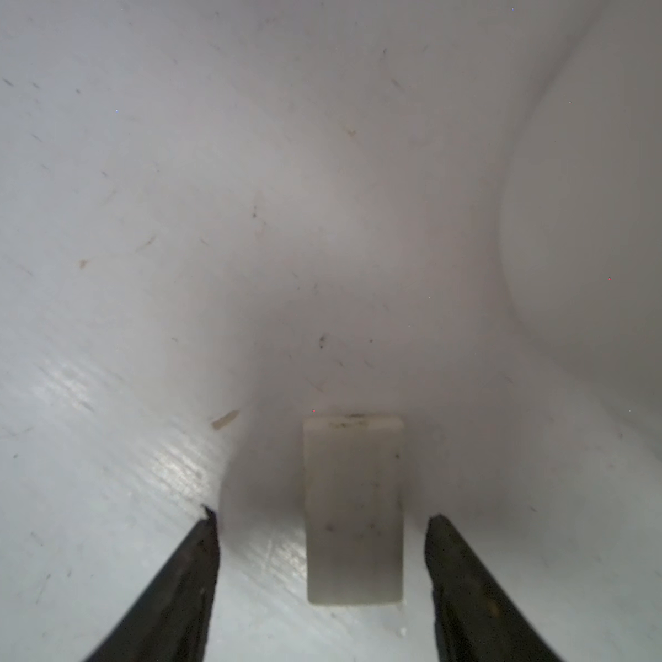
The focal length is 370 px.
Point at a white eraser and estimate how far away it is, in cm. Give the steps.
Position in the image: (354, 516)
Edge pixels: (353, 416), (353, 604)
Size in pixels = 604 - 416 = 188 px
Real size ≈ 4.6 cm
Depth = focal length × real size / size in pixels = 370 × 4.6 / 188 = 9.1 cm
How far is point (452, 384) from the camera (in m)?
0.099
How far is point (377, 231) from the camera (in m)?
0.093
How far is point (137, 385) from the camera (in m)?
0.096
